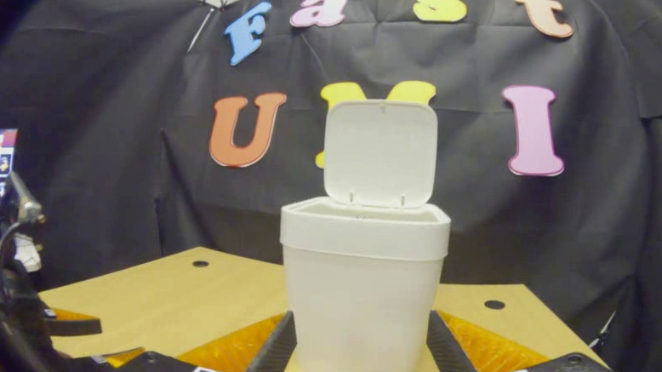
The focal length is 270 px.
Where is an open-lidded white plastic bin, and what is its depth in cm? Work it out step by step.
Pixel: (366, 232)
Edges: (281, 241), (447, 241)
Span in the image = 447 - 281 = 166 px
True span ~ 18.8 cm
Distance from the camera = focal length * true span / span in the image = 270 * 18.8 / 166 = 30.6 cm
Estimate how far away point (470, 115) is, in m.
0.705
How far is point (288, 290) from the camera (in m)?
0.311
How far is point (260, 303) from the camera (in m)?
0.558
